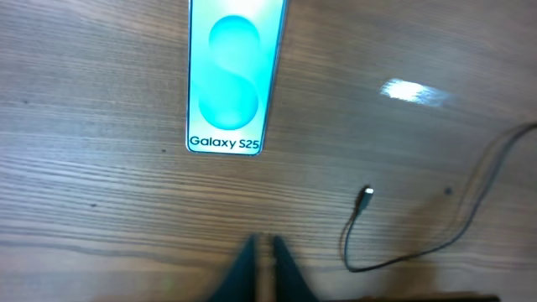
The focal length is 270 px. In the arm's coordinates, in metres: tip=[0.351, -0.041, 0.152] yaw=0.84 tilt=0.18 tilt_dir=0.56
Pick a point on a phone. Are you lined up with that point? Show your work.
Phone: at (236, 26)
Going straight down, the gripper lands at: (236, 100)
Error right in the image ≈ 0.003 m
Error up in the image ≈ 0.059 m
Image right, in the arm's axes = (cos(yaw), sin(yaw)) = (cos(0.84), sin(0.84)) = (0.667, 0.745)
Image up, in the arm's axes = (-sin(yaw), cos(yaw)) = (-0.745, 0.667)
Move = error right · image right + error up · image up = 0.003 · (0.667, 0.745) + 0.059 · (-0.745, 0.667) = (-0.042, 0.042) m
Goal = tip + move = (0.351, -0.041) + (-0.042, 0.042) = (0.309, 0.001) m
Length of the move = √((-0.042)² + 0.042²) = 0.059 m
Lined up (within 0.02 m)? 0.059 ≥ 0.02, so no
